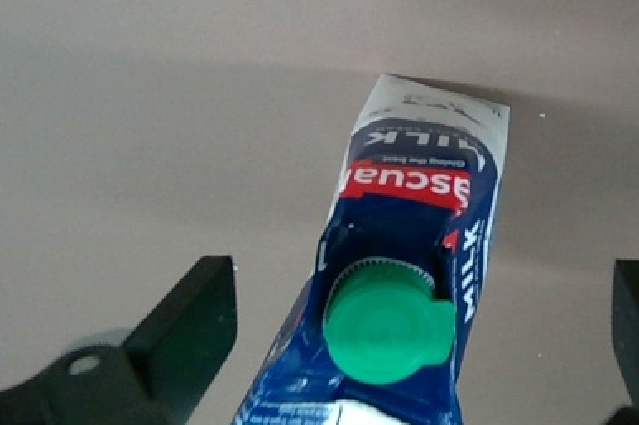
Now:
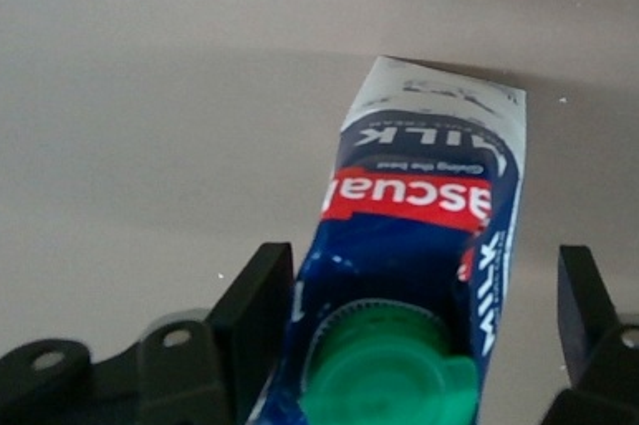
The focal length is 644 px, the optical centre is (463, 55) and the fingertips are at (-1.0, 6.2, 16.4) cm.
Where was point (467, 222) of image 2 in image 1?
[451, 203]
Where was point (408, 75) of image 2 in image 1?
[407, 90]
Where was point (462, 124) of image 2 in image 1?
[451, 131]
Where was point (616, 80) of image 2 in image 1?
[588, 98]
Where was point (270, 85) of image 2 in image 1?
[285, 97]
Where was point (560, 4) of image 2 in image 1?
[541, 31]
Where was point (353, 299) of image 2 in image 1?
[363, 257]
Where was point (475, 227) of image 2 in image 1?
[457, 207]
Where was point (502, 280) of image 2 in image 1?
[482, 262]
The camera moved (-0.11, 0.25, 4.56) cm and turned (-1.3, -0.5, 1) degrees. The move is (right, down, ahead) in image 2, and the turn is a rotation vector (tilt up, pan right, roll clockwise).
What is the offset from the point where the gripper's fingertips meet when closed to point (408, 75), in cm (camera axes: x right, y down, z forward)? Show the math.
In image 1: (407, 90)
Lens distortion: small
Corrected for the turn = (407, 90) rotated by (1.3, 0.5, -1) degrees = (413, 76)
Disparity in x = 413 - 408 = 5 px, too small to triangulate
Estimated depth ≈ 28.9 cm
Right of the camera = (x - centre x) * depth / focal length = (408 - 463) * 28.9 / 644 = -2.5 cm
Down from the camera = (y - centre y) * depth / focal length = (75 - 55) * 28.9 / 644 = 0.9 cm
Offset = (right, down, depth) - fingertips = (-2.5, 0.9, 28.9) - (-1.0, 6.2, 16.4) = (-1.5, -5.3, 12.5) cm
Is that point where the fingertips would close? no
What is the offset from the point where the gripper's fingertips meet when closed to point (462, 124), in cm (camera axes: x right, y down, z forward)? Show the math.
In image 1: (451, 131)
Lens distortion: small
Corrected for the turn = (451, 131) rotated by (1.3, 0.5, -1) degrees = (458, 116)
Disparity in y = 116 - 124 = -8 px, too small to triangulate
Estimated depth ≈ 20.9 cm
Right of the camera = (x - centre x) * depth / focal length = (462 - 463) * 20.9 / 644 = 0.0 cm
Down from the camera = (y - centre y) * depth / focal length = (124 - 55) * 20.9 / 644 = 2.2 cm
Offset = (right, down, depth) - fingertips = (0.0, 2.2, 20.9) - (-1.0, 6.2, 16.4) = (1.0, -4.0, 4.5) cm
Is that point where the fingertips would close? no
